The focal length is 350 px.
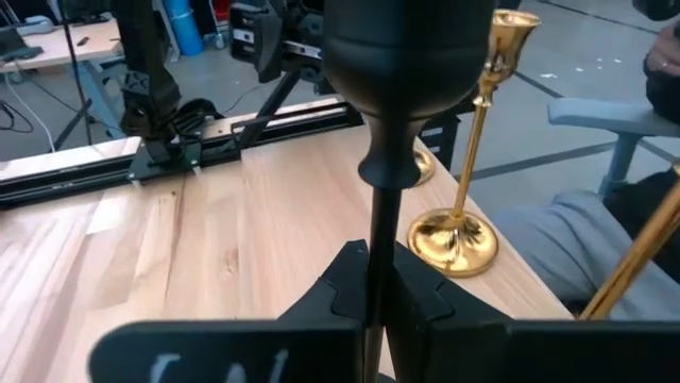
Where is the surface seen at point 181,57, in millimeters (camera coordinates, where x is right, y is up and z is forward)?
(-1876, 1583, 3960)

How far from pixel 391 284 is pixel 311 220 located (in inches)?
8.65

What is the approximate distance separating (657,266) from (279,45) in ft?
2.160

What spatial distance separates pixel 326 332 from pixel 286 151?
0.364 m

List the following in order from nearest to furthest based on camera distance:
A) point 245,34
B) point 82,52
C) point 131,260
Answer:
point 245,34 < point 131,260 < point 82,52

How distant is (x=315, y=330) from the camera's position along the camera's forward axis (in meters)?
0.035

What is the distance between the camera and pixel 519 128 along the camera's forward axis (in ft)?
7.372

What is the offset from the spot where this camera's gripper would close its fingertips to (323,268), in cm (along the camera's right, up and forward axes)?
(-2.5, -3.7, 15.1)

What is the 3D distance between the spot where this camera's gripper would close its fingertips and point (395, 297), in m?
0.029

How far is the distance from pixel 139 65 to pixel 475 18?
0.589 m

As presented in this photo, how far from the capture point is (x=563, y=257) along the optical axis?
0.626 m

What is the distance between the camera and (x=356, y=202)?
314mm

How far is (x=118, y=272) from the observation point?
1.523ft

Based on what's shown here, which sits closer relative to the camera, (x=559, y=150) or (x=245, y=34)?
(x=245, y=34)

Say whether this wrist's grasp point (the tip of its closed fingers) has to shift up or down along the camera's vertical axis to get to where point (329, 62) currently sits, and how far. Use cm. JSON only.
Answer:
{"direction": "up", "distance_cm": 4.6}

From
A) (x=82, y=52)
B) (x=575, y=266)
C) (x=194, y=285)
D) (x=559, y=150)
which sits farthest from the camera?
(x=559, y=150)

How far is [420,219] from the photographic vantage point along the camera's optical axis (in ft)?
0.932

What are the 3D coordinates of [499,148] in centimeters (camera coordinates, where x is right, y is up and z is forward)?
(95.5, 28.1, 208.5)

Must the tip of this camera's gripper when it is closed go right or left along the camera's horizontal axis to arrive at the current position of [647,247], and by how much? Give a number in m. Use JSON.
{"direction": "right", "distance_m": 0.084}

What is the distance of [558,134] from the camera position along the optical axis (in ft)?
7.026

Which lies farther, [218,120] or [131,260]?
[218,120]

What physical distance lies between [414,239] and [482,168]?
1.844 m

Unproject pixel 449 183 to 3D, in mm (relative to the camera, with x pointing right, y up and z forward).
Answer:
(101, 10, 324)

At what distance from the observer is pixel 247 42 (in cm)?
36.7

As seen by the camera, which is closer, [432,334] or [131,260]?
[432,334]

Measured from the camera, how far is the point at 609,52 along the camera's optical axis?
309.6cm

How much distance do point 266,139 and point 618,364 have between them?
26.45 inches
